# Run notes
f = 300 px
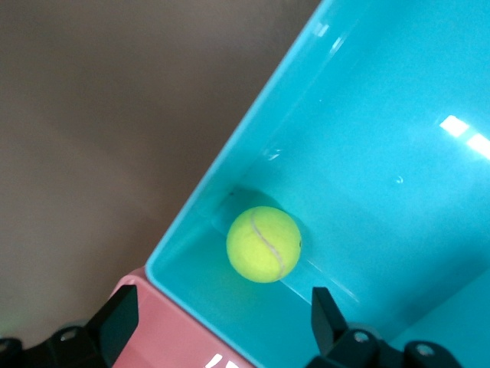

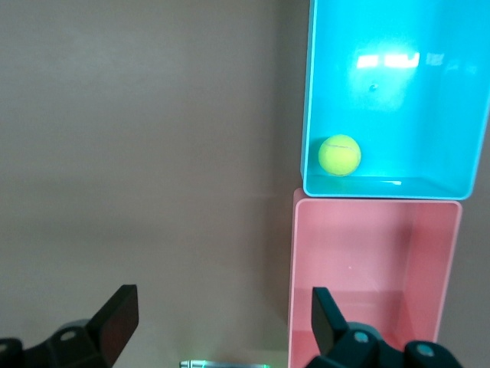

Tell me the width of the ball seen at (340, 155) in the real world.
around 66 mm
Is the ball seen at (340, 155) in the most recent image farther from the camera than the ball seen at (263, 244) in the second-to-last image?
yes
